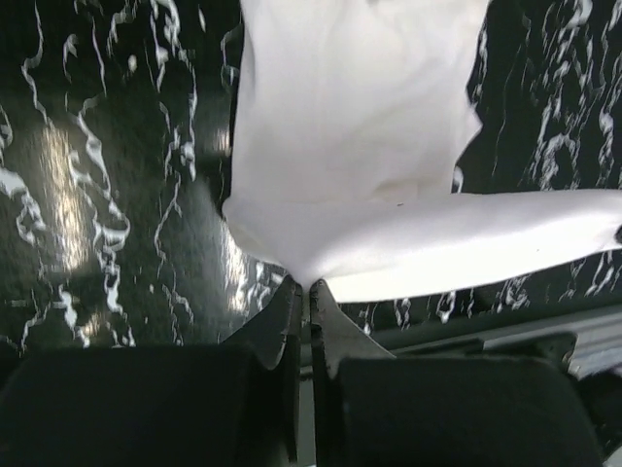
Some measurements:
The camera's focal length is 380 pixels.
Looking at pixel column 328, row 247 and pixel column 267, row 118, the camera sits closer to pixel column 328, row 247.
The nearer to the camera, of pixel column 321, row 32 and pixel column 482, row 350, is pixel column 321, row 32.
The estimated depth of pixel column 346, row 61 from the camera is 308 millimeters.
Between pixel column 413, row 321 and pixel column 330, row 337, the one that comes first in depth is pixel column 330, row 337.
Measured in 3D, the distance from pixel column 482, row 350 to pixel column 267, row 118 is 393 millimeters.
